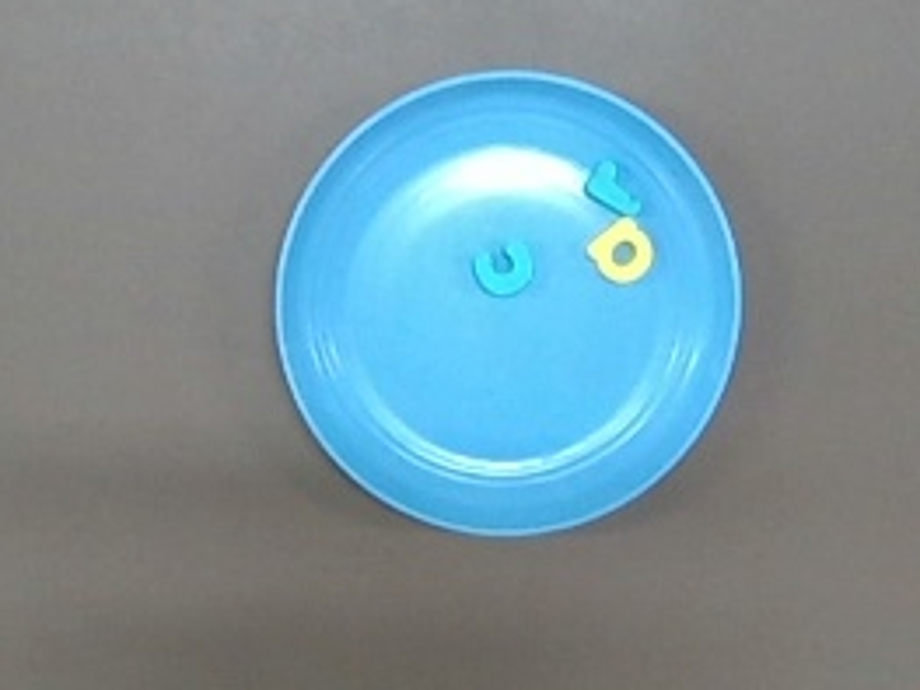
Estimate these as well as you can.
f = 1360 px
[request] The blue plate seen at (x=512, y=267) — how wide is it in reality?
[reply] 197 mm
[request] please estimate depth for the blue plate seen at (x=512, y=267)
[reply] 592 mm
